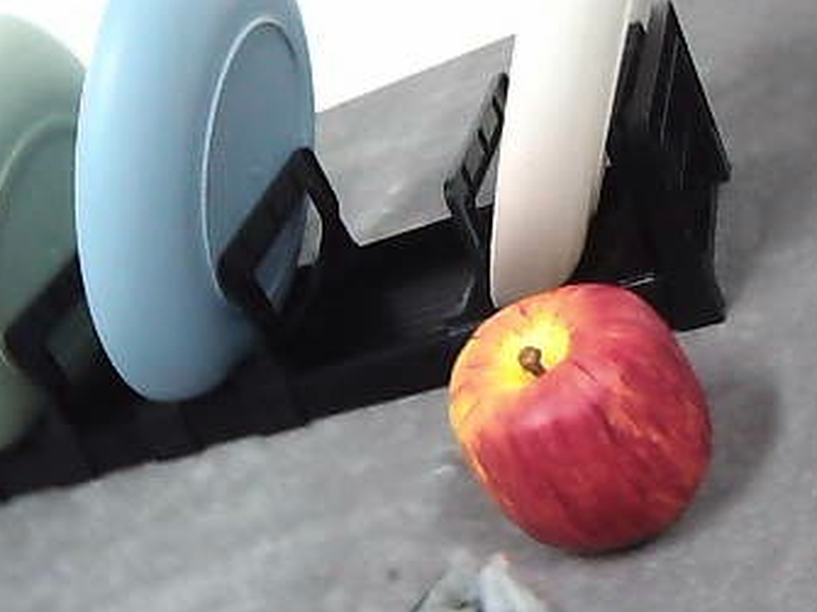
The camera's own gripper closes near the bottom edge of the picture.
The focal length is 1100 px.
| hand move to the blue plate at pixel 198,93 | 9.8 centimetres left / 2.7 centimetres up / 28.1 centimetres forward. |
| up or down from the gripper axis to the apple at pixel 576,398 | Down. |
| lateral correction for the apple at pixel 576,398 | 2.5 centimetres right. |
